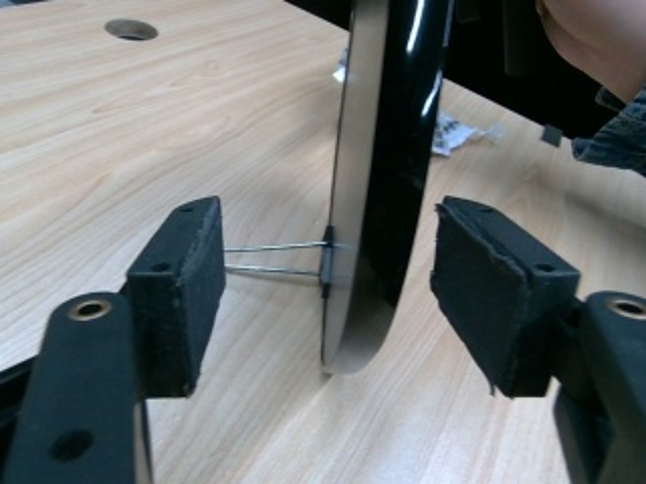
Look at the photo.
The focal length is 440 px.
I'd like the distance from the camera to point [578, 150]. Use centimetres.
36.1
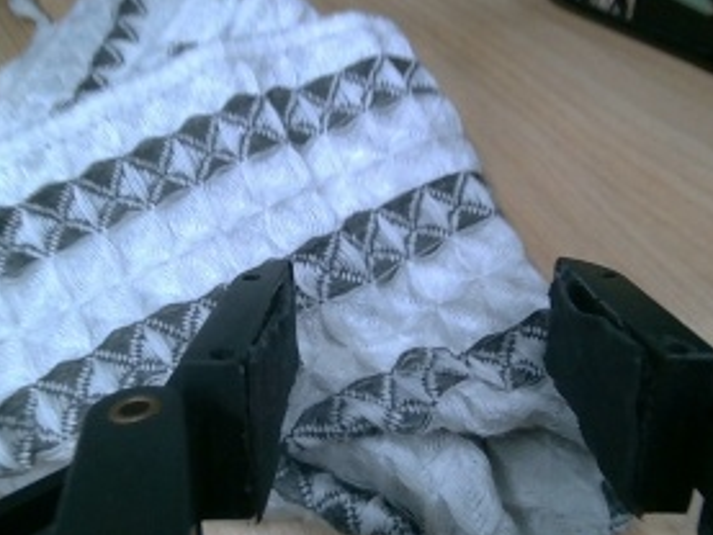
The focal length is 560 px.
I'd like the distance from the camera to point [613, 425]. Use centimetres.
7.2
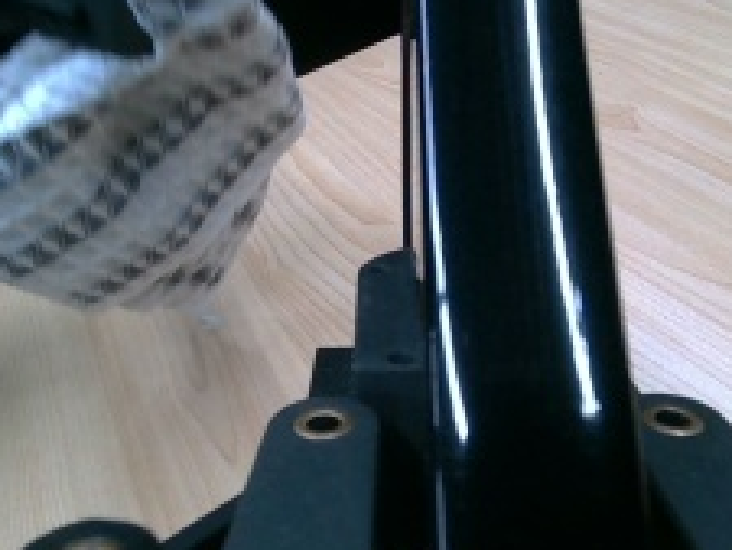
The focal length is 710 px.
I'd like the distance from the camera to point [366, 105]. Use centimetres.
51.5
